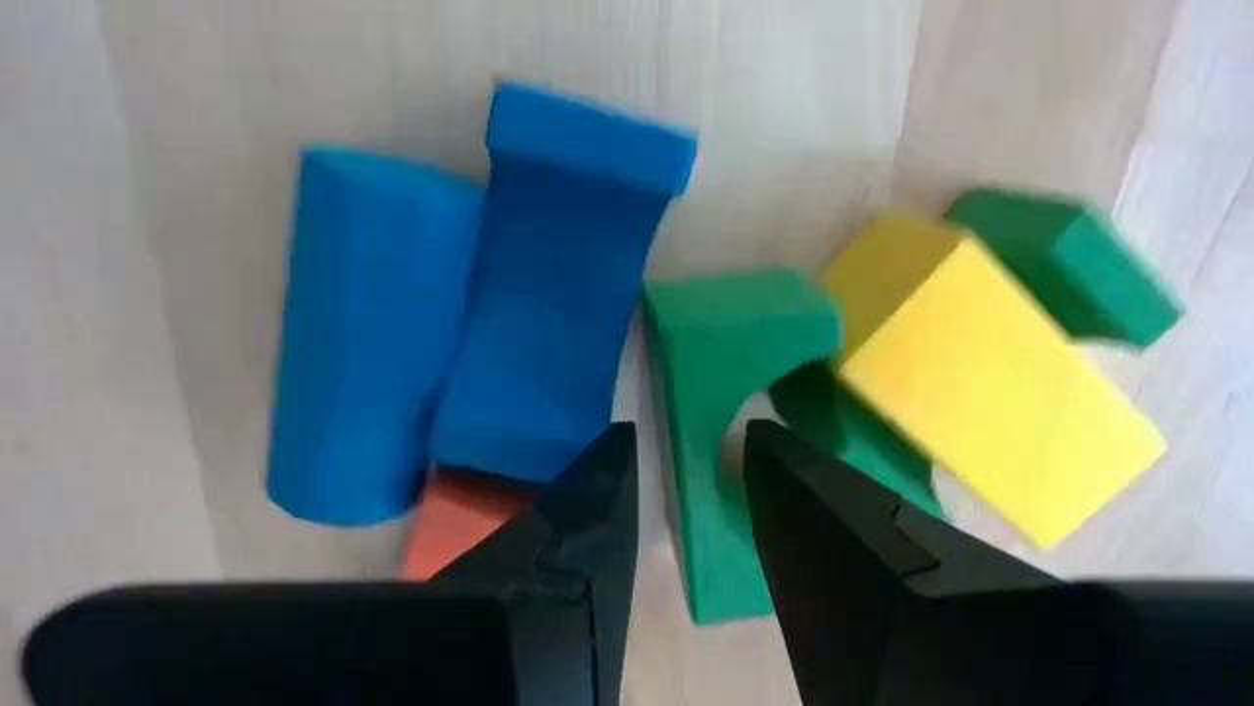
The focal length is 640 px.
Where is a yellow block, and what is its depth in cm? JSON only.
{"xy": [961, 361], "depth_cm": 10.4}
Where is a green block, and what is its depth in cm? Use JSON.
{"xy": [1051, 236], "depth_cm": 9.9}
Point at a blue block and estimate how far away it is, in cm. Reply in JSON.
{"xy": [385, 232], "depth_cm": 9.5}
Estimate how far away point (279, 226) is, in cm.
11.8
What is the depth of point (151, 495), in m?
0.135
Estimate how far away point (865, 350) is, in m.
0.102
